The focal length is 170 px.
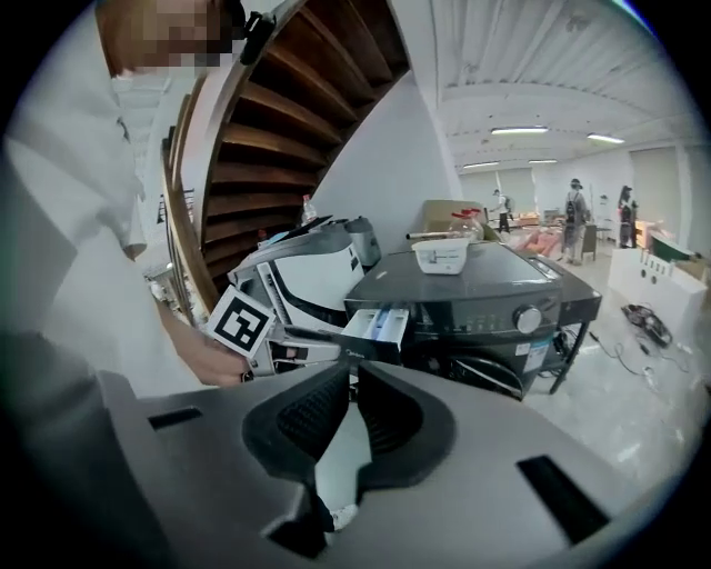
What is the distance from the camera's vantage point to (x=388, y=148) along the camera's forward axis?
1.375 metres

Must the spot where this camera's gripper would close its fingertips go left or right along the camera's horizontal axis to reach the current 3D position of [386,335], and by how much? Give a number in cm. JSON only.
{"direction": "right", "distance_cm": 8.0}

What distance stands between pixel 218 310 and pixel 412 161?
6.048ft

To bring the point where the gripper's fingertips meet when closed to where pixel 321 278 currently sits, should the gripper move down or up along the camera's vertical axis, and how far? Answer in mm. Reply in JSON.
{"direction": "up", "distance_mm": 72}

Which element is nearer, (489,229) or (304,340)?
(304,340)

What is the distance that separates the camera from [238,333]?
17.6cm

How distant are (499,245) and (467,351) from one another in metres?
0.564

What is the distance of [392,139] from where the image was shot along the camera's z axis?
1322 mm

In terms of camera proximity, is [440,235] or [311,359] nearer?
[311,359]

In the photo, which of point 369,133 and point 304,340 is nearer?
point 304,340

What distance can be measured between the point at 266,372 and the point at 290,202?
1923 millimetres

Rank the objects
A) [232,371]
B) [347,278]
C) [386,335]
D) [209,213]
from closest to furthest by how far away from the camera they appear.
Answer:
1. [232,371]
2. [386,335]
3. [347,278]
4. [209,213]

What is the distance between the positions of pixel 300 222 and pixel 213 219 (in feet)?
3.579

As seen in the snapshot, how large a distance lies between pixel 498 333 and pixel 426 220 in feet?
4.604

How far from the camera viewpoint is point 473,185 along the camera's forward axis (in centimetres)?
376.7

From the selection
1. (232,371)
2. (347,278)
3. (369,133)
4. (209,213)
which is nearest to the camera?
(232,371)

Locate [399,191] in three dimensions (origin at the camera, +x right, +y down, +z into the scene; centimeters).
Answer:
(43.2, -91.0, 152.9)

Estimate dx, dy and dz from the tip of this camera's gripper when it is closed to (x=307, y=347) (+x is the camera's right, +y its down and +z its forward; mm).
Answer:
(-65, 42, 127)

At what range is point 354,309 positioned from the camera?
0.512m

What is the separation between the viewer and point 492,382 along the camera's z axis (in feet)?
1.082

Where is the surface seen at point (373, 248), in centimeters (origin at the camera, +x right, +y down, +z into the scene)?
(16.1, -31.3, 150.1)

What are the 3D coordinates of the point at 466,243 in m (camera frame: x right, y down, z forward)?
(0.313, -0.111, 0.422)

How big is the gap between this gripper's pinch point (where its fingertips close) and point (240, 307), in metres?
0.157

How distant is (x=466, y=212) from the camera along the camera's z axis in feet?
3.007

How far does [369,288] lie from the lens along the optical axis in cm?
54.3

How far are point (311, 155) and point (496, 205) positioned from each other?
16.724 feet

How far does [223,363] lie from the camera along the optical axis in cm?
17.5
